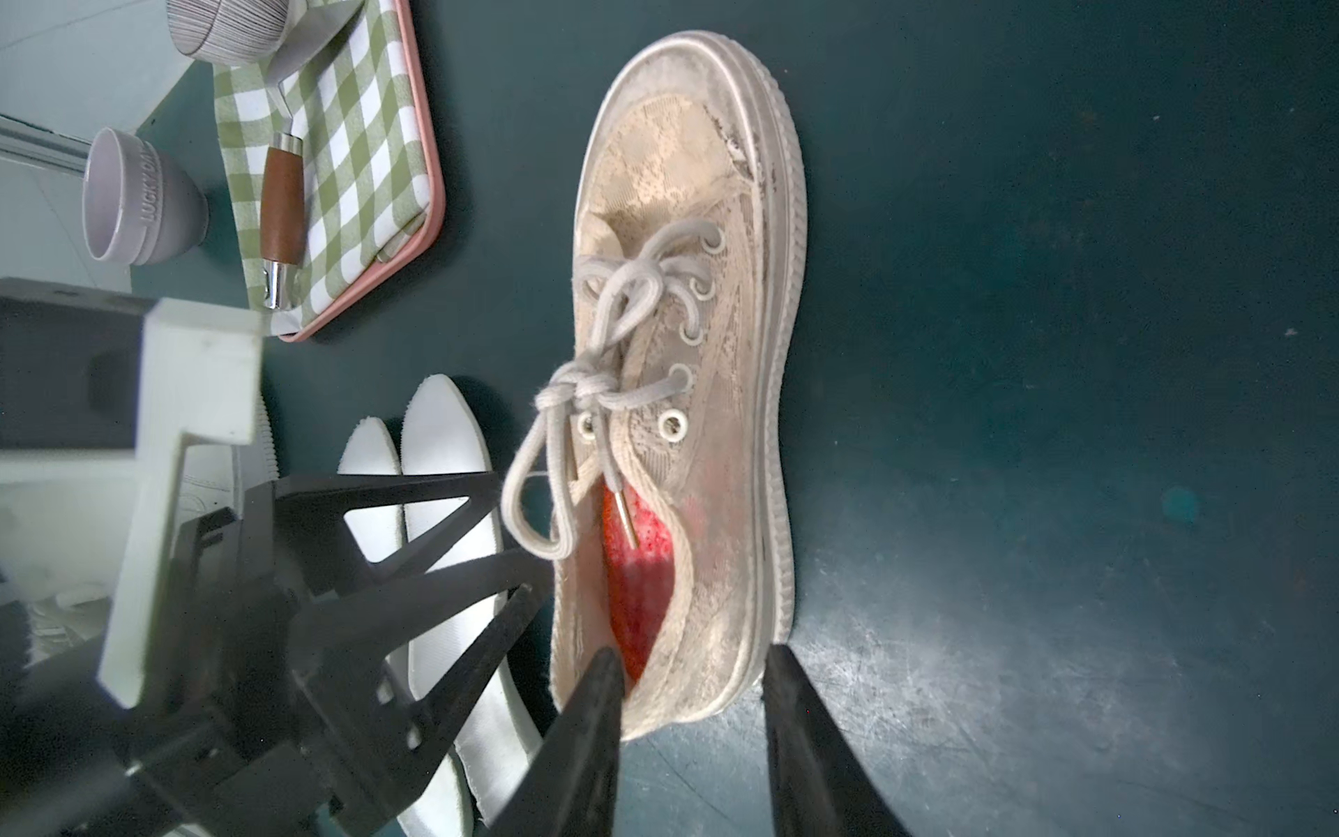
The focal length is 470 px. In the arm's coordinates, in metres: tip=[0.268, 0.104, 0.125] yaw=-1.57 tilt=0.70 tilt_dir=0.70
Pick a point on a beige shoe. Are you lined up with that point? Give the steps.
Beige shoe: pixel (667, 547)
Where the gripper would land if it went straight down: (679, 679)
Offset right in the image: about -0.038 m
Offset up in the image: about 0.009 m
Image right, in the arm's axes = (cos(yaw), sin(yaw)) = (cos(-1.57), sin(-1.57)) = (0.001, -1.000)
Image up, in the arm's axes = (-sin(yaw), cos(yaw)) = (1.000, 0.001)
Move = offset right * image right + offset up * image up = -0.038 * (0.001, -1.000) + 0.009 * (1.000, 0.001) = (0.009, 0.038) m
Goal = tip + move = (0.268, 0.104) + (0.009, 0.038) = (0.277, 0.142) m
Length of the move = sqrt(0.009^2 + 0.038^2) = 0.039 m
Lined up (within 0.02 m)? 0.039 >= 0.02, so no
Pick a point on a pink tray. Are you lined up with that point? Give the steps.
Pink tray: pixel (379, 271)
Where the gripper would land if it went straight down: (679, 679)
Offset right in the image: about -0.289 m
Offset up in the image: about 0.152 m
Image right, in the arm's axes = (cos(yaw), sin(yaw)) = (cos(-1.57), sin(-1.57)) = (0.001, -1.000)
Image up, in the arm's axes = (-sin(yaw), cos(yaw)) = (1.000, 0.001)
Move = offset right * image right + offset up * image up = -0.289 * (0.001, -1.000) + 0.152 * (1.000, 0.001) = (0.152, 0.289) m
Goal = tip + move = (0.268, 0.104) + (0.152, 0.289) = (0.420, 0.393) m
Length of the move = sqrt(0.152^2 + 0.289^2) = 0.327 m
Lined up (within 0.02 m)? 0.327 >= 0.02, so no
